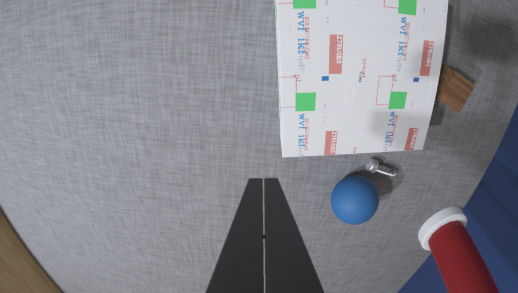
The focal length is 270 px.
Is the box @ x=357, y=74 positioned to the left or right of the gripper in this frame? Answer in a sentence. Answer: The side of the gripper that the box @ x=357, y=74 is on is the right.
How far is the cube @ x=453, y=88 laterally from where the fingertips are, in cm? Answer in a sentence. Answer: Measured left/right from the fingertips, the cube @ x=453, y=88 sits 18.5cm right.
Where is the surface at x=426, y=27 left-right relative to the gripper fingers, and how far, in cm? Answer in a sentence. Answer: The off-center distance of the surface at x=426, y=27 from the gripper centerline is 13.2cm right.
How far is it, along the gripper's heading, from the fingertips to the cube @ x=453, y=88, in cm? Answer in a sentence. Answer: Measured along the approach axis, the fingertips are short of the cube @ x=453, y=88 by 11.7cm.
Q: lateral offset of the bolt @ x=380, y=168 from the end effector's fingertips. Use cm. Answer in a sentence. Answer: In the left-right direction, the bolt @ x=380, y=168 is displaced from the claw by 13.7cm right.
